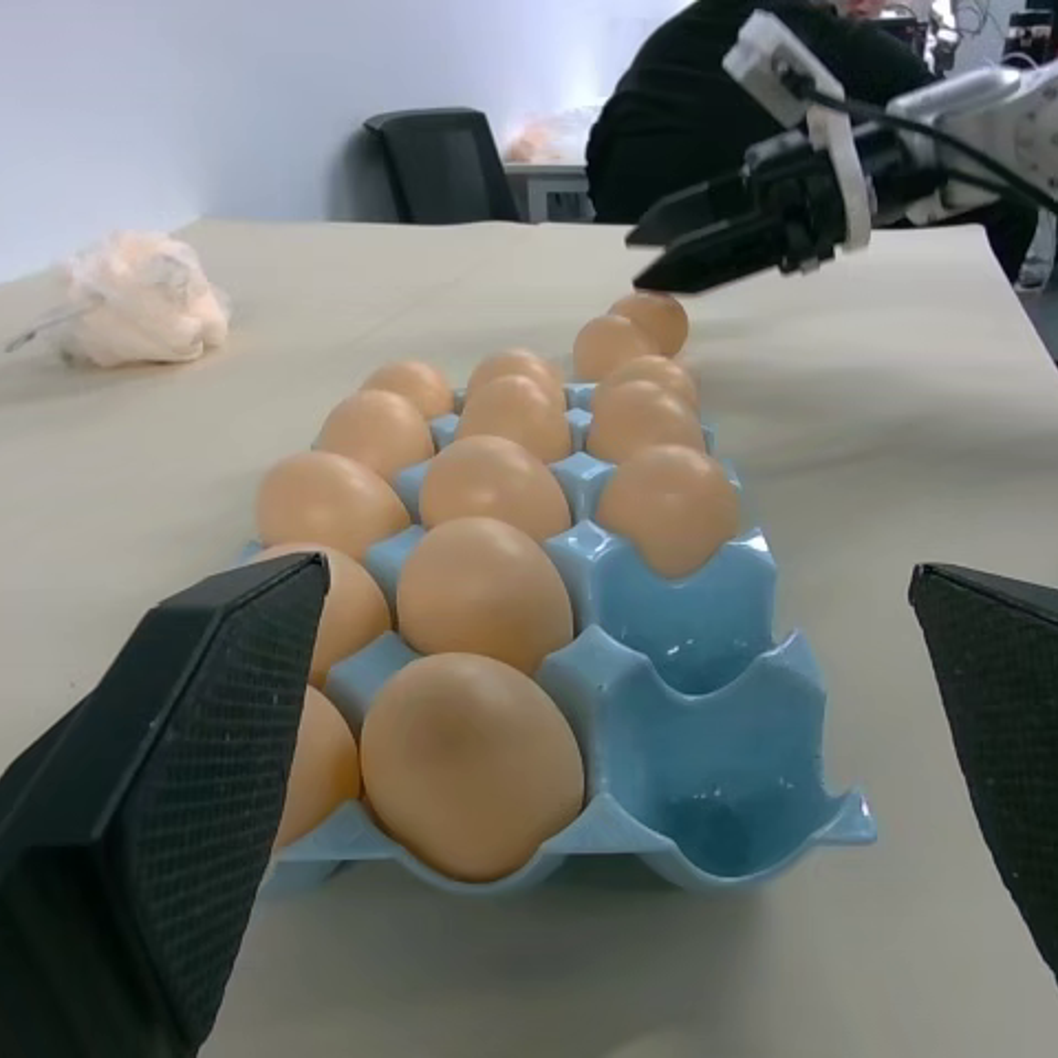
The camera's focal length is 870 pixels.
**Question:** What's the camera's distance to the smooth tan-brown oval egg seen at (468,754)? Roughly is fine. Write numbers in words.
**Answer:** one hundred twenty-nine millimetres

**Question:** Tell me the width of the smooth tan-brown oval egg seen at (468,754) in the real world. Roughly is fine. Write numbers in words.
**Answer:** thirty-one millimetres

